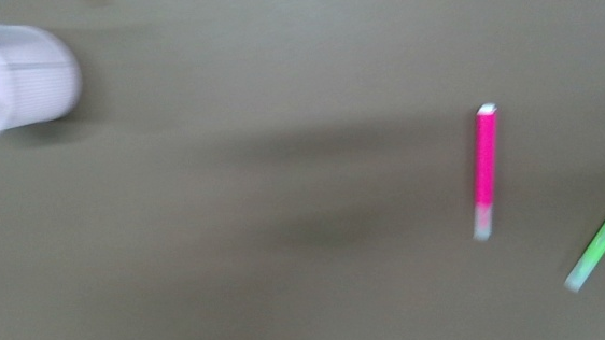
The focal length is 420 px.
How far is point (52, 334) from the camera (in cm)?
45.3
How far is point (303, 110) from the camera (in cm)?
38.2
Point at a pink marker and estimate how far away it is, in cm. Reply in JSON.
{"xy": [486, 117], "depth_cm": 37.8}
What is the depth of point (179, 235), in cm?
41.9
